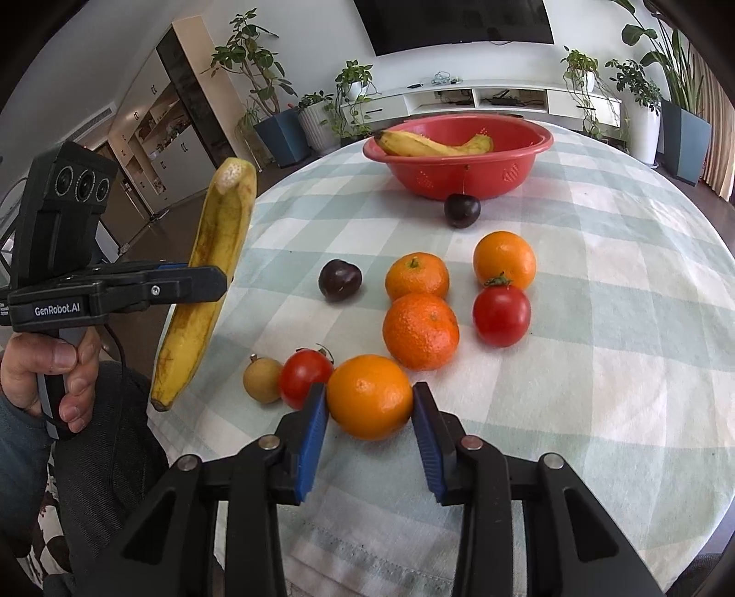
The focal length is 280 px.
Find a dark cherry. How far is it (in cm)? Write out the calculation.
Location: (340, 280)
Edges: (320, 289), (359, 269)
Span in the image = sqrt((359 - 320)**2 + (289 - 269)**2) = 44 px
True span ~ 3.0 cm
Distance from the camera = focal length * true span / span in the image = 280 * 3.0 / 44 = 19.1 cm
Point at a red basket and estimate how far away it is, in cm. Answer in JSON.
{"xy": [460, 172], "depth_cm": 19.0}
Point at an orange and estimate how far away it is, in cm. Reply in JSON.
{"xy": [369, 396], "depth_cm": 10.1}
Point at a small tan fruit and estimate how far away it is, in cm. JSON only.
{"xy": [263, 380], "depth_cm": 14.7}
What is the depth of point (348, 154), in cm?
42.6
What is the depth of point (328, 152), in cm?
209.0
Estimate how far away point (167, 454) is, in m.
0.15
